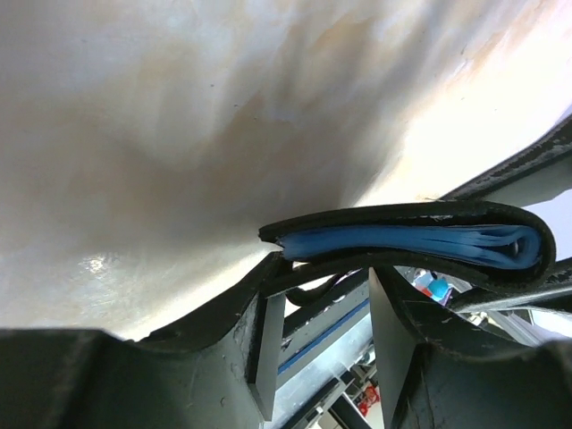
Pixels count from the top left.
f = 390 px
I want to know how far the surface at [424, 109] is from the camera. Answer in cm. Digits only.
17.4
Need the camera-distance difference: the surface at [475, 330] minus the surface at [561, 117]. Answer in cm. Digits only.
-52.2
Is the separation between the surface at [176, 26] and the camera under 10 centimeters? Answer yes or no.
Yes.
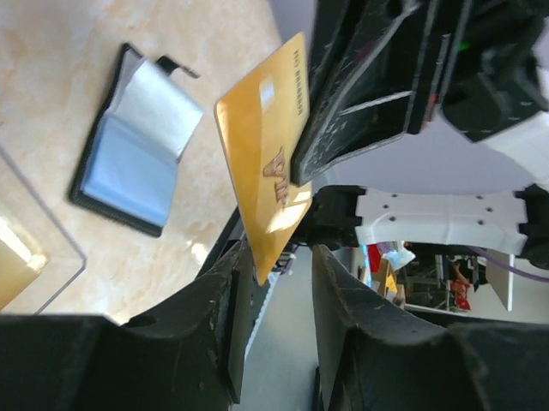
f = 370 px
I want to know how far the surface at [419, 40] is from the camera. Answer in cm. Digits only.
16.9
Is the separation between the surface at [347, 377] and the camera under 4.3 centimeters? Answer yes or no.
No.
